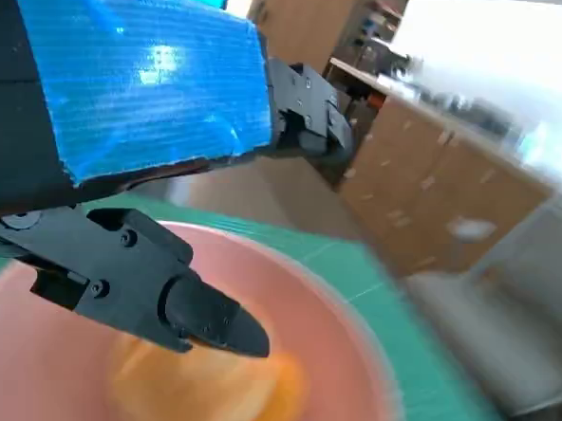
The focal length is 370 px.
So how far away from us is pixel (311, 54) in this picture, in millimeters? Approx. 2986 millimeters.
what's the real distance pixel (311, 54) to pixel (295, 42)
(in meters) Approx. 0.181 meters.
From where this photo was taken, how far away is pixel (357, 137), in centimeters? Approx. 258.9 centimeters.
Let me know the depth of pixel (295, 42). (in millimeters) Approx. 3032 millimeters.
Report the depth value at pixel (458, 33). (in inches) Approx. 90.6 inches.
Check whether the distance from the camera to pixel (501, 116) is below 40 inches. No.
